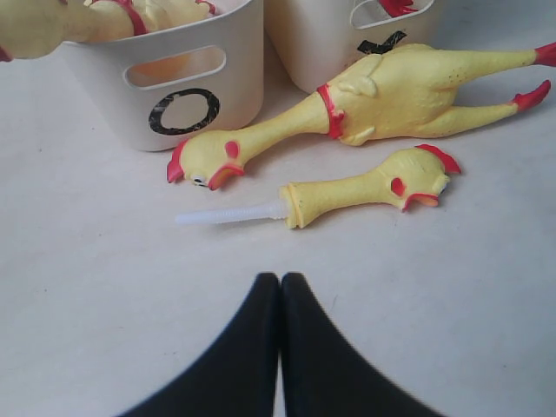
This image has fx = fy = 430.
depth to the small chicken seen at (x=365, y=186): 366 mm
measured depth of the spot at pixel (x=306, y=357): 76 mm
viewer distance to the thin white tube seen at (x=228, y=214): 368 mm
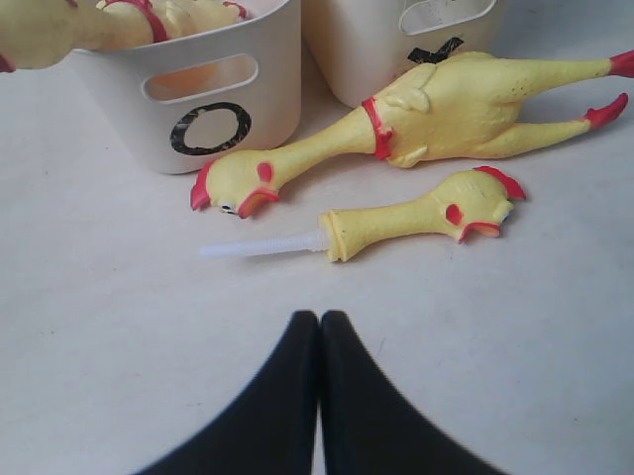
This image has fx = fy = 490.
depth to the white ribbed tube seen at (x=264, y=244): 368 mm
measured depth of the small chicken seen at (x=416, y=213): 367 mm
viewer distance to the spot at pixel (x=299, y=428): 70 mm
